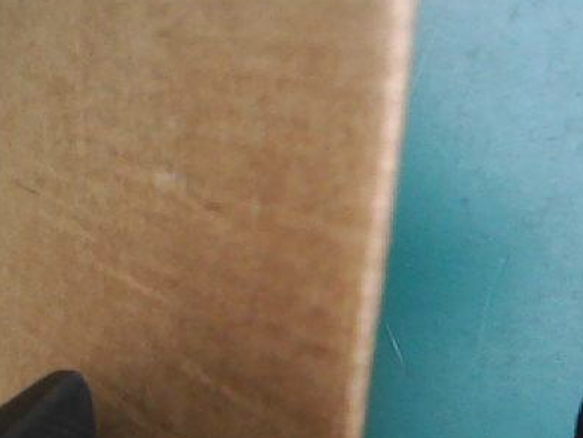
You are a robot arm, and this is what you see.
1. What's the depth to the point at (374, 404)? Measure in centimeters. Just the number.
19.8
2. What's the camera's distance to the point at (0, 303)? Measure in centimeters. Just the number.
19.1
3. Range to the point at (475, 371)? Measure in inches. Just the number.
7.6
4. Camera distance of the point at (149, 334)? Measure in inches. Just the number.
4.7
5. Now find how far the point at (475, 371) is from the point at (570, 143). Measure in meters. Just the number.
0.065
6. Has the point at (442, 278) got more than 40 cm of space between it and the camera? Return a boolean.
false
